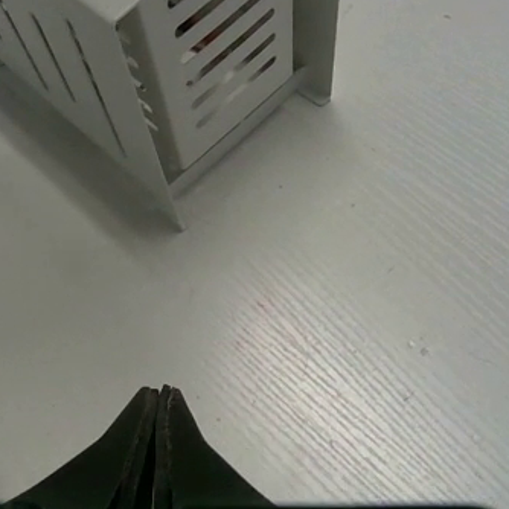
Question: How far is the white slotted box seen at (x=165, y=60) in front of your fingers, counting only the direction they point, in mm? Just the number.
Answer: 137

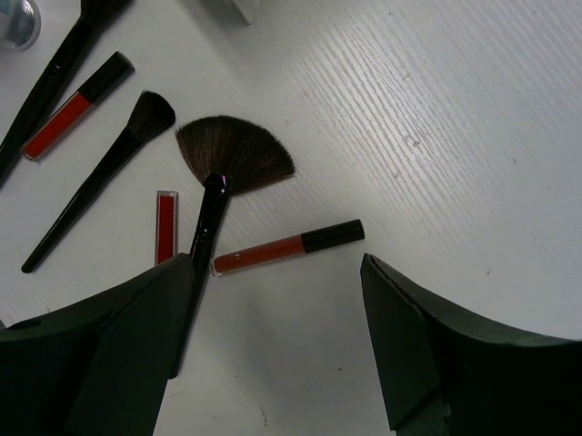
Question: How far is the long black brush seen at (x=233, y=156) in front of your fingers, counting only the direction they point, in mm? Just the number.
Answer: 97

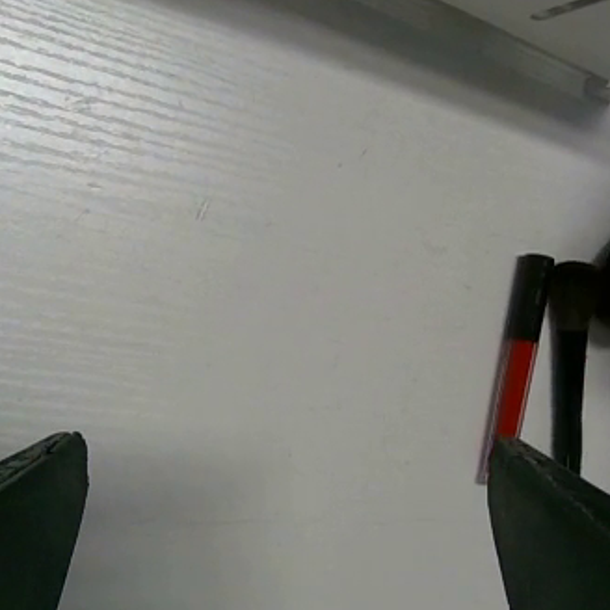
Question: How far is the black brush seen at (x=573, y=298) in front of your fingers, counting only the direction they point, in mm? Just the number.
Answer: 160

